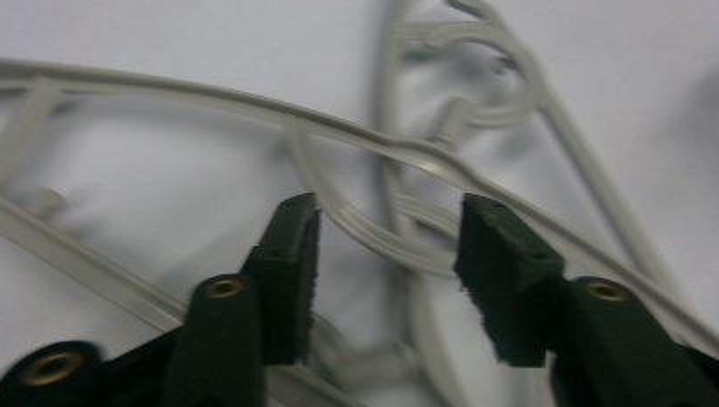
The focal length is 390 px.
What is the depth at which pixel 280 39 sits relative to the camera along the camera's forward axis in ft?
0.702

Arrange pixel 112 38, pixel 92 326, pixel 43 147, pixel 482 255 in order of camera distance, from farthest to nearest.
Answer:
pixel 112 38 → pixel 43 147 → pixel 92 326 → pixel 482 255

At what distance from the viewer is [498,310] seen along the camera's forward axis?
80 millimetres

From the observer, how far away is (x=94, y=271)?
139mm

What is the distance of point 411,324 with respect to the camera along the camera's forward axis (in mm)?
146

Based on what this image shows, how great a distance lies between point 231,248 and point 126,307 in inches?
1.64

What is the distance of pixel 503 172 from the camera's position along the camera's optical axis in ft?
0.639

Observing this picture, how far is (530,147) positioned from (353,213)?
114mm

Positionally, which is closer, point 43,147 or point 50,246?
point 50,246

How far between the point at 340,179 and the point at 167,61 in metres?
0.111

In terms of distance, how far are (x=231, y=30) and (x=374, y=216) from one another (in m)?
0.134

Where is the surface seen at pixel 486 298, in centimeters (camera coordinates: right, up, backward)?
(2.8, -2.1, -8.6)

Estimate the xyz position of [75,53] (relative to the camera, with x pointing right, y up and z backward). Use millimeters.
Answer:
(-142, 75, -189)

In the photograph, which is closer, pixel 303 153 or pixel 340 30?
pixel 303 153

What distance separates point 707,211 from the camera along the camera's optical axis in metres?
0.202

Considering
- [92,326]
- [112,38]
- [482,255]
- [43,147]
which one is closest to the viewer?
[482,255]

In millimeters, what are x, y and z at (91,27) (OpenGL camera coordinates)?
(-141, 92, -198)

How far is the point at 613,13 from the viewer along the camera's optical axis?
26.9 cm

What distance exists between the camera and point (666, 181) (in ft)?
0.680

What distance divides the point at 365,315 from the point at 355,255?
2.5 cm

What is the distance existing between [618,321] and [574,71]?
22.3 cm

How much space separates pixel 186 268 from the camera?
151 millimetres

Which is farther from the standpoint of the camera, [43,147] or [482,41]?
[482,41]
